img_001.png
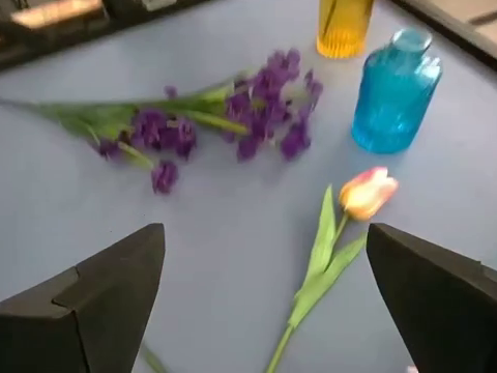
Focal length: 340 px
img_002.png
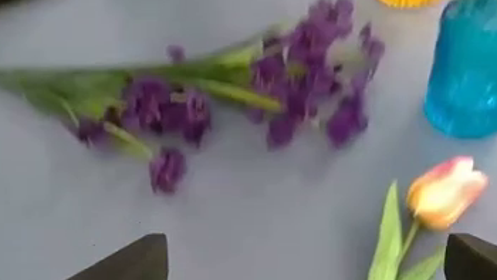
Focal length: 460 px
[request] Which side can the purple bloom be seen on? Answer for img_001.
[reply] Left
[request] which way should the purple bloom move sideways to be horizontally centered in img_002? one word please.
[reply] Right
